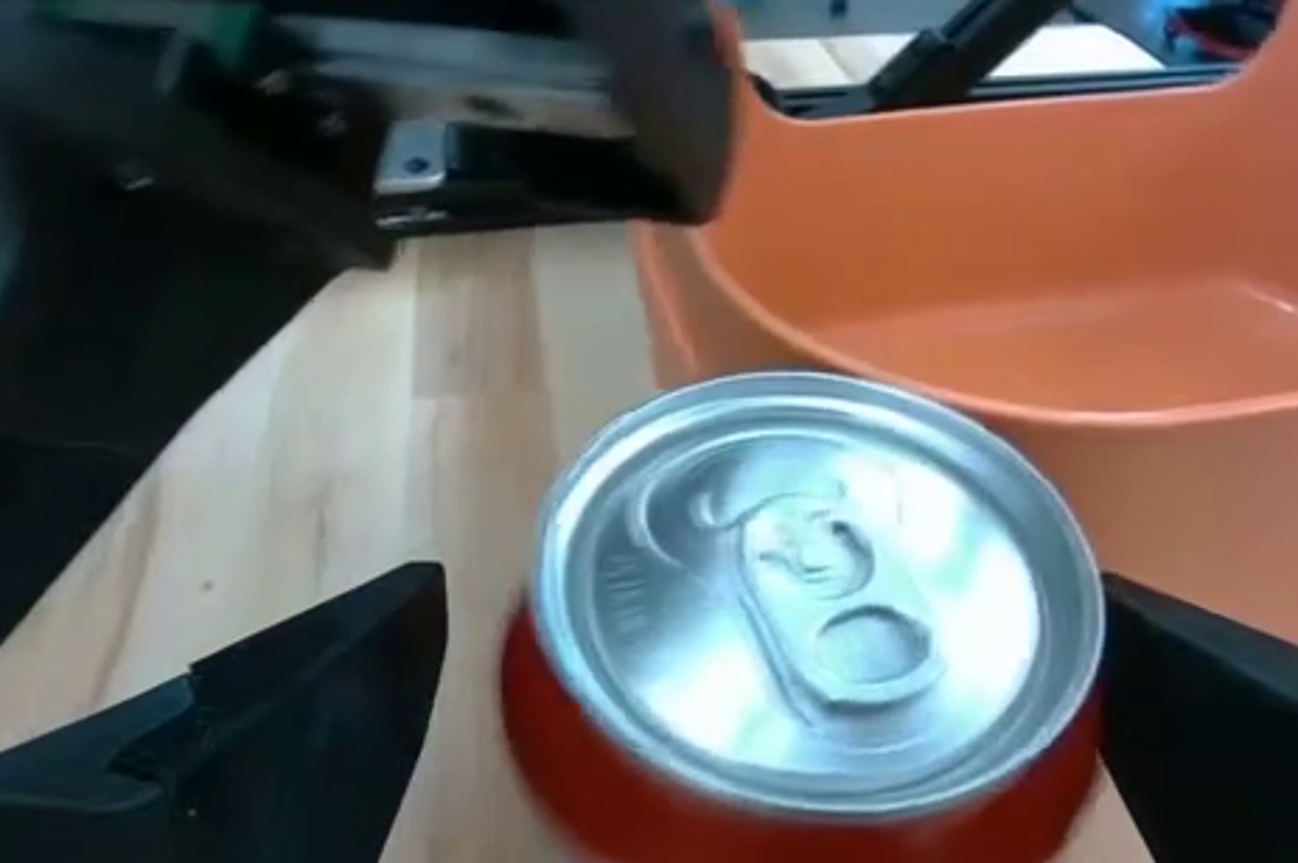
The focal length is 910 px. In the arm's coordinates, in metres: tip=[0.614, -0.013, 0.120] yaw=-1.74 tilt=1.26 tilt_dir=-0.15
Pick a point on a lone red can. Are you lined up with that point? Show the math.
Lone red can: at (811, 640)
Where the gripper would land, going straight down: (762, 612)
Gap right in the picture ~ 0.003 m
Gap up in the picture ~ -0.019 m
Picture right, in the arm's axes = (cos(yaw), sin(yaw)) = (cos(-1.74), sin(-1.74)) = (-0.168, -0.986)
Picture up, in the arm's axes = (-sin(yaw), cos(yaw)) = (0.986, -0.168)
Move = gap right * picture right + gap up * picture up = 0.003 * (-0.168, -0.986) + (-0.019) * (0.986, -0.168) = (-0.019, 0.000) m
New position = tip + move = (0.614, -0.013) + (-0.019, 0.000) = (0.595, -0.013) m
Distance to move = sqrt((-0.019)**2 + 0.000**2) = 0.019 m
Lined up (within 0.02 m)? 0.019 < 0.02, so yes
